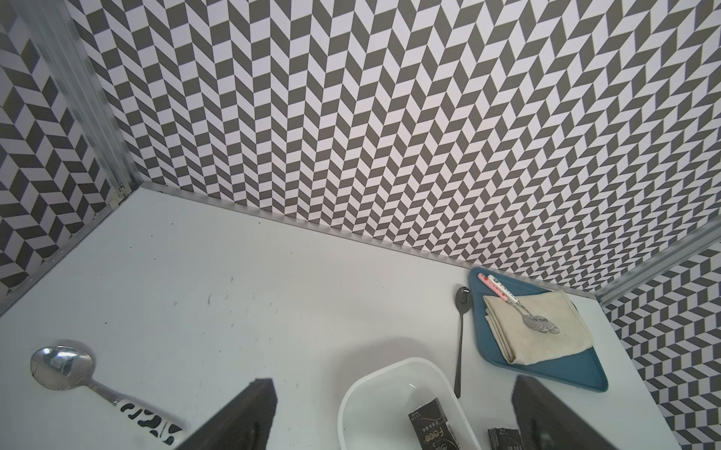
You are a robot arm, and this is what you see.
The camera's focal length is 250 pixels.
Before approaching the box at pixel (343, 405), how far must I move horizontally and vertically to be lined up? Round it. Write numbers in words.

Left: four centimetres / down: twenty-three centimetres.

What's the z-distance of the box at pixel (343, 405) from the camera? Round it. Write numbers in words.

Thirty-one centimetres.

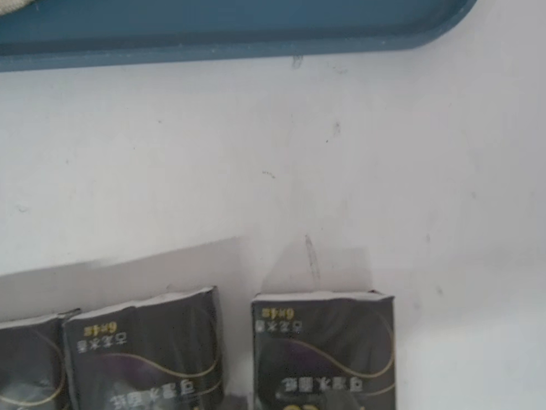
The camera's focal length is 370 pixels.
What's the z-distance of the end packet at pixel (322, 352) from the camera? Round it. Write numbers in words.

Twelve centimetres.

